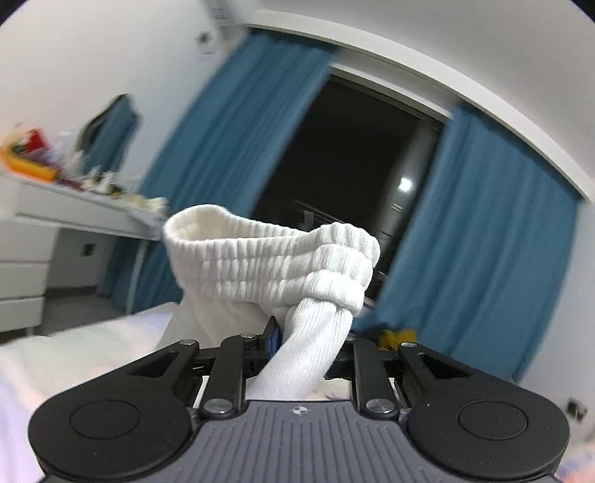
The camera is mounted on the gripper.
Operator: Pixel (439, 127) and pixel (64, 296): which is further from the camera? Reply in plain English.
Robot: Of the two, pixel (439, 127) and pixel (64, 296), the farther is pixel (439, 127).
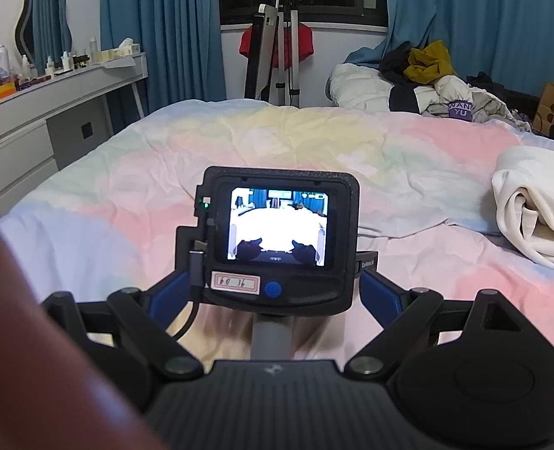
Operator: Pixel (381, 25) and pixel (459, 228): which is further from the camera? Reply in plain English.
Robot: Of the two, pixel (381, 25) and pixel (459, 228), the farther is pixel (381, 25).
